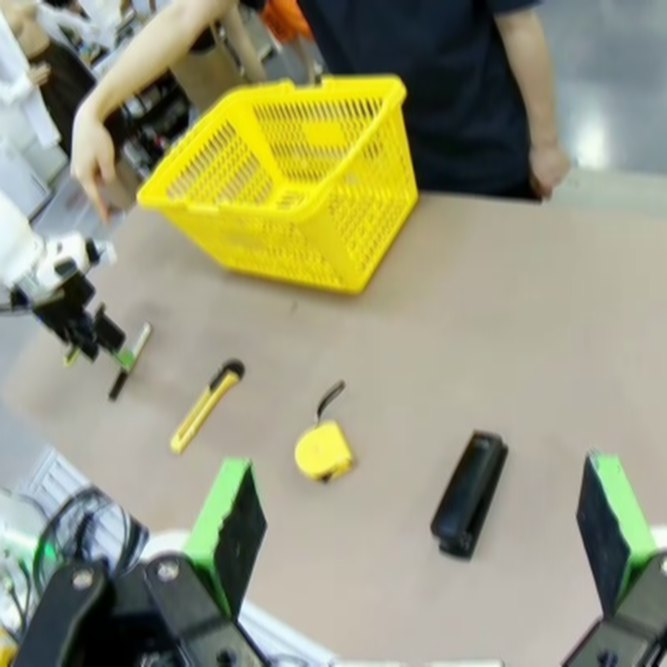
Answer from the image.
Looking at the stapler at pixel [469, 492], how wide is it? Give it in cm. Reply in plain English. Edge to edge, the stapler at pixel [469, 492] spans 4.3 cm.
